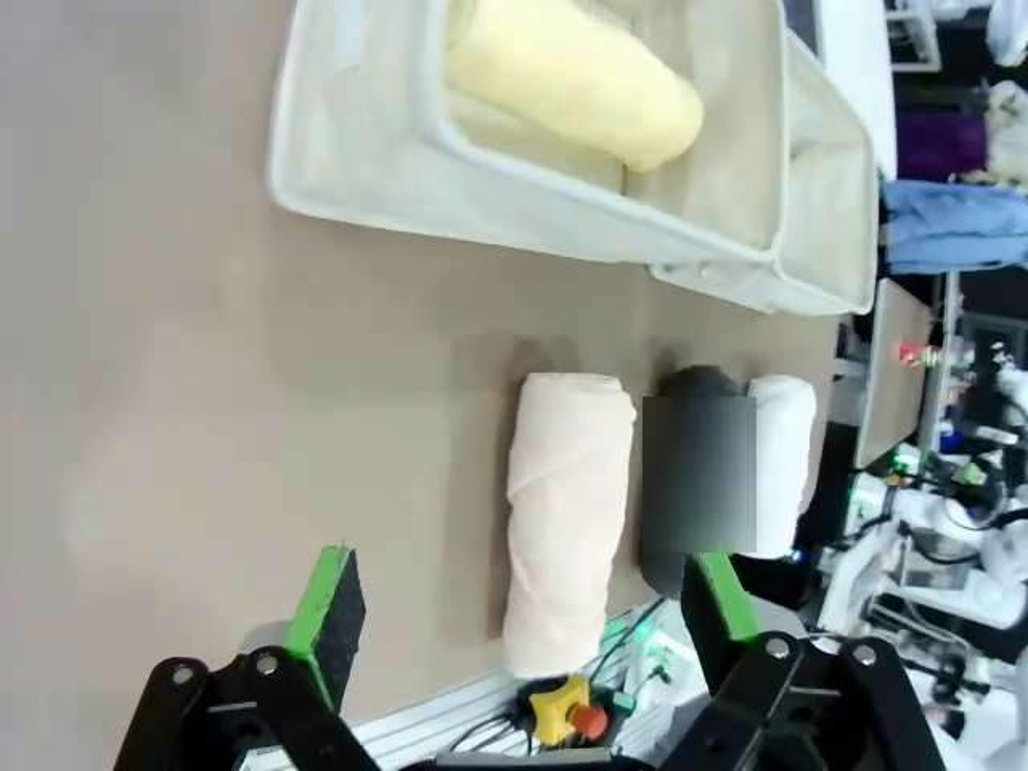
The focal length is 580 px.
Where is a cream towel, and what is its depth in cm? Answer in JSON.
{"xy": [572, 434], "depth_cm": 35.4}
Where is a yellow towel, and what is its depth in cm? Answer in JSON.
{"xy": [543, 60], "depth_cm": 27.4}
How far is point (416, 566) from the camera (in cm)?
36.1
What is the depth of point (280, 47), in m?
0.246
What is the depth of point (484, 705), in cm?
64.4
